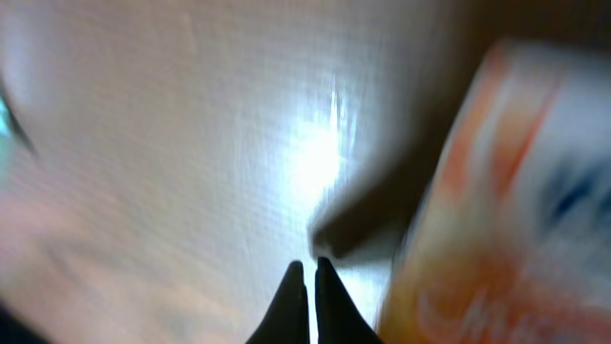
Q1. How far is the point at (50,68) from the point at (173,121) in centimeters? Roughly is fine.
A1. The actual distance between the point at (50,68) and the point at (173,121) is close to 5cm.

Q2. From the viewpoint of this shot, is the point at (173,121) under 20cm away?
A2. yes

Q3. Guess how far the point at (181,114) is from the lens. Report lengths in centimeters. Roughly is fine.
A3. Measured from the camera, the point at (181,114) is 10cm away.

